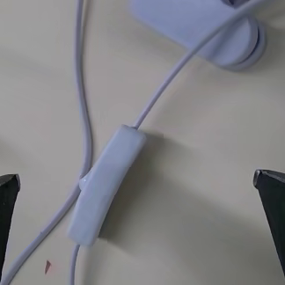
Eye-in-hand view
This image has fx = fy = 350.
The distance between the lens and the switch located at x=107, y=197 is 157 millimeters.
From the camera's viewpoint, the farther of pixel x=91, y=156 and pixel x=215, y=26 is pixel x=91, y=156.
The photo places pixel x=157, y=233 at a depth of 162 millimeters.
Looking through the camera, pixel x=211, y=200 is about 155 millimeters away.
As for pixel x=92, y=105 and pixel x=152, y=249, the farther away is pixel x=92, y=105.
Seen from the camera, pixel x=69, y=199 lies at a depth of 185 millimeters.
